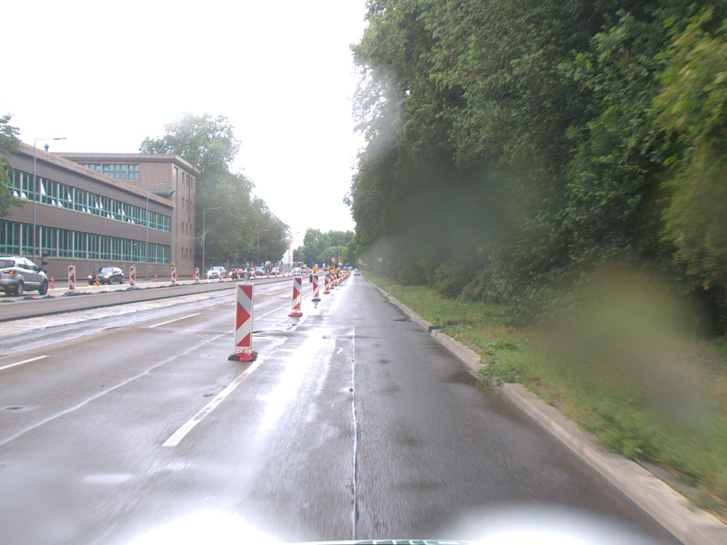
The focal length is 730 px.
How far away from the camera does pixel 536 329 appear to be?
15692 millimetres

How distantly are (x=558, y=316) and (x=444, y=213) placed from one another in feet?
53.0

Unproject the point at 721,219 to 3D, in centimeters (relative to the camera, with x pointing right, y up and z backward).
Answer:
(395, 56, -804)

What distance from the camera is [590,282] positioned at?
14338mm

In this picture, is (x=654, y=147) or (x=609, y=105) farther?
(x=609, y=105)

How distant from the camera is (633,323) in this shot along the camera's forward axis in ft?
47.0

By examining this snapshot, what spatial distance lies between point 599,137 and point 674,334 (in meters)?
3.75

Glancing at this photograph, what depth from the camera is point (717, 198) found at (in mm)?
7885

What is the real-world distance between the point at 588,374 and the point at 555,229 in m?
5.25

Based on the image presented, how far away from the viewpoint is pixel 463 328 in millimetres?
17052

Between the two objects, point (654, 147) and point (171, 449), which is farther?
point (654, 147)

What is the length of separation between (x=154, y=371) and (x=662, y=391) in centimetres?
703

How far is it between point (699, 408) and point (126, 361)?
8.68 metres

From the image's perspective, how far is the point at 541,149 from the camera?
15477 millimetres

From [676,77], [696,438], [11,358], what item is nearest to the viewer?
[696,438]

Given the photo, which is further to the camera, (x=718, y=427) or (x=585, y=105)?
(x=585, y=105)

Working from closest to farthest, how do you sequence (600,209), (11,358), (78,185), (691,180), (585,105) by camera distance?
(691,180)
(11,358)
(600,209)
(585,105)
(78,185)

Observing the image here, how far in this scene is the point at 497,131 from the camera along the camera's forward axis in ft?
50.0

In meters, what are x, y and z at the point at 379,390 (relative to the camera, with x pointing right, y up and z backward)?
(0.22, -1.50, -9.79)

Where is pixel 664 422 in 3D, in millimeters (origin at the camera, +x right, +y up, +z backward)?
(2635, -1248, -6388)

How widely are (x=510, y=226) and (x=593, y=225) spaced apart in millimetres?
1673

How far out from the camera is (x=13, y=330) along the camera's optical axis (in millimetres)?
17018

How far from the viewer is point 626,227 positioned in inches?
526
